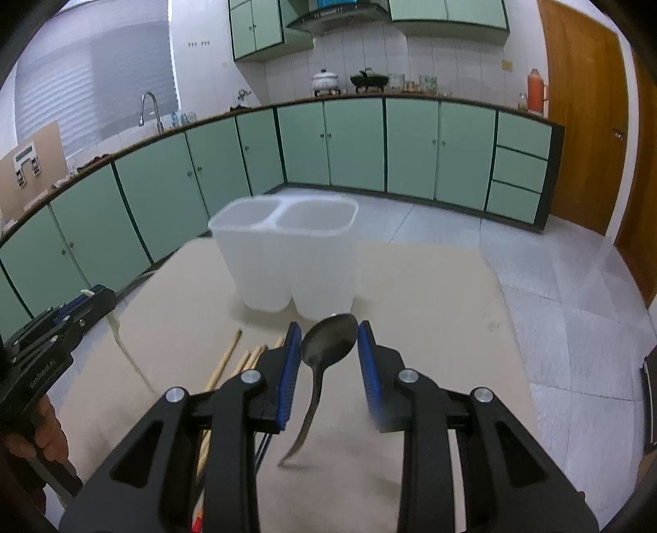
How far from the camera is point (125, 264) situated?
1117 millimetres

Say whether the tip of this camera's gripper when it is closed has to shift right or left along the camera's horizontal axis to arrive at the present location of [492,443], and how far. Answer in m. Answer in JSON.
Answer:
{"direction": "right", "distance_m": 0.041}

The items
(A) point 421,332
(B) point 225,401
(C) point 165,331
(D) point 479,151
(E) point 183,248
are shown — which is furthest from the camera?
(D) point 479,151

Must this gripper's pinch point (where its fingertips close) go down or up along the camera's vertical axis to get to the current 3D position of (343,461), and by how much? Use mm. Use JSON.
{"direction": "down", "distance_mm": 121}

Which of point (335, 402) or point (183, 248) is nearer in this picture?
point (335, 402)

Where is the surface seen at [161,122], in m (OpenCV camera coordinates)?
(-1.255, -1.090, 1.329)

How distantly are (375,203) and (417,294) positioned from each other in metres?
1.544

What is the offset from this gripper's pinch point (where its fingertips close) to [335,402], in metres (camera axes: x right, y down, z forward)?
(0.004, 0.086, 0.078)

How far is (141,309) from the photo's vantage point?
1.063 ft

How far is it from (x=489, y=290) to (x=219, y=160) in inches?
67.63

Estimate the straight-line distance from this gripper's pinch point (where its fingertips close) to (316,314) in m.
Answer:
0.154

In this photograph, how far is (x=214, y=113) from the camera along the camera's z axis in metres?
1.794

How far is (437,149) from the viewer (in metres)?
1.384

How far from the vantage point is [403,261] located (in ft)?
1.186

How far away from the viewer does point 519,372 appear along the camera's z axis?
0.193m

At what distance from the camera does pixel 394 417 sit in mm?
61

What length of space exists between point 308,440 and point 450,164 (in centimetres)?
167.4

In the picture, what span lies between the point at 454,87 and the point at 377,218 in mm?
1300

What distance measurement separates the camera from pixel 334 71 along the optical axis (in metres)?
1.799

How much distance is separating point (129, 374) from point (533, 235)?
6.495ft

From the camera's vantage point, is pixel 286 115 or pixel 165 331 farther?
pixel 286 115

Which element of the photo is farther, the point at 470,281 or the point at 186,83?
the point at 186,83

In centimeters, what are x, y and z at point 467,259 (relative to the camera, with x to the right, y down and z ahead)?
(21.4, -1.4, 35.1)

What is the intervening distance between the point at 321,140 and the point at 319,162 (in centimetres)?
19.8

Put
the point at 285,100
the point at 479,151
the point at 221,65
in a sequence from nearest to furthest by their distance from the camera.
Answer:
1. the point at 479,151
2. the point at 221,65
3. the point at 285,100

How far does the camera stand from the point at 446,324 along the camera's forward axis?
0.263m

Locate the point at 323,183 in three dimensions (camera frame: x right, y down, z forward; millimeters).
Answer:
(-51, -705, 2014)
